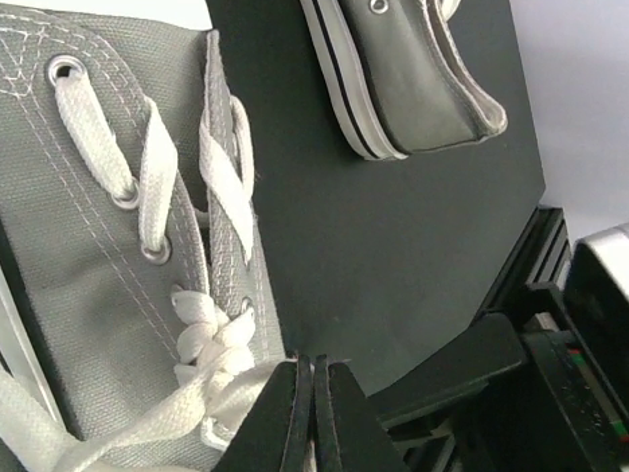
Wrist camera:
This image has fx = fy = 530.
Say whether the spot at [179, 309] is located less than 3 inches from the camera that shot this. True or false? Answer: false
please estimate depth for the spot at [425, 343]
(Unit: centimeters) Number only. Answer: 36.0
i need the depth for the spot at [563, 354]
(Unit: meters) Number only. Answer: 0.171
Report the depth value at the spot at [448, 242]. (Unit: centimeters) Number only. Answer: 39.7
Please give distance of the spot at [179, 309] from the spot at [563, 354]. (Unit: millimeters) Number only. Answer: 121
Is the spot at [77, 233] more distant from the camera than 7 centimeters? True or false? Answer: true
